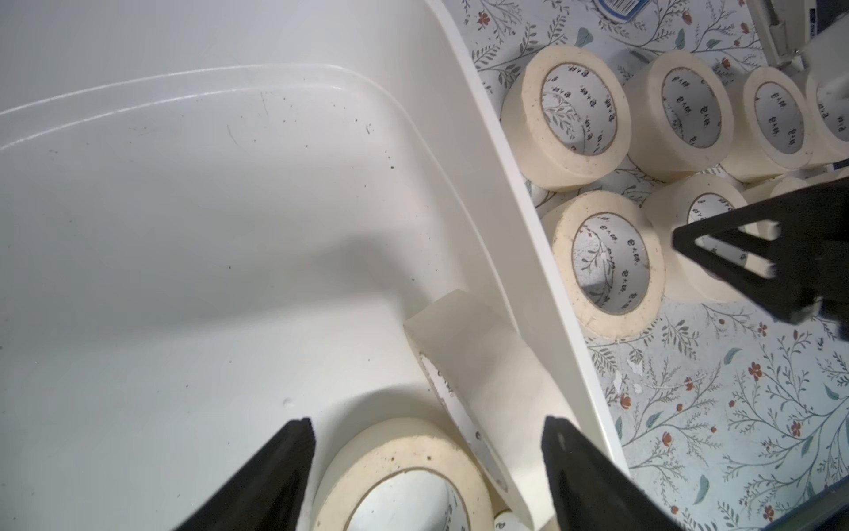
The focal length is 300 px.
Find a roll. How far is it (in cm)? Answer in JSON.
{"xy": [564, 111], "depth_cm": 29.7}
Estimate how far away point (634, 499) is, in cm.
6.2
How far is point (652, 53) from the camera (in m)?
0.342
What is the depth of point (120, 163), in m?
0.191
